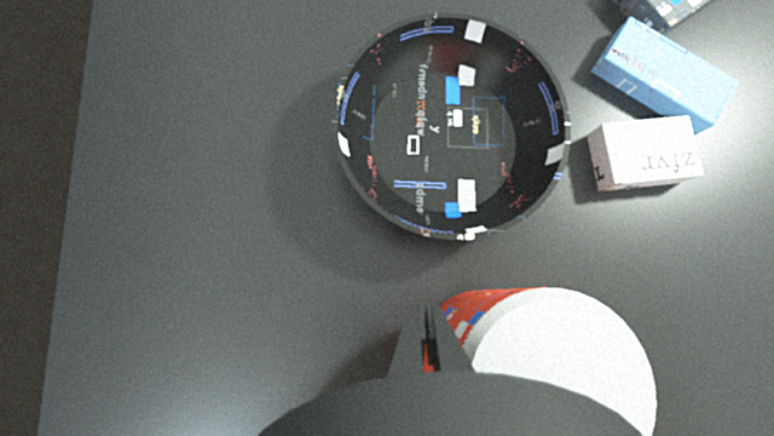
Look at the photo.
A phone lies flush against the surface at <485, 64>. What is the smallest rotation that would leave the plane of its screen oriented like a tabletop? 51°.
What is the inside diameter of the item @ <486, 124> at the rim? 13.2 cm.
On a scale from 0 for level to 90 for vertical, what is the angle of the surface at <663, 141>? 0°.
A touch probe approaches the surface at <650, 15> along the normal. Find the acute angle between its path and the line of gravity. 89°.
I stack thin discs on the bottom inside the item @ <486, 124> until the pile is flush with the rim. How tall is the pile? 3.1 cm.
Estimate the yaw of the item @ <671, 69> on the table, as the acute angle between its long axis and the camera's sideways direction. 34°.
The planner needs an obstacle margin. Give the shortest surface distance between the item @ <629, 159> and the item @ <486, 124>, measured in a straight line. 3.5 cm.
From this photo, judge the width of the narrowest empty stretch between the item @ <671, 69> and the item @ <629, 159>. 0.5 cm.
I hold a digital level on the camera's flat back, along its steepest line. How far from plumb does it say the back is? 79°.
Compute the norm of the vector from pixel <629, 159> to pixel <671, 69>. 7.3 cm.
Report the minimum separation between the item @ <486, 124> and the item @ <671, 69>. 5.5 cm.
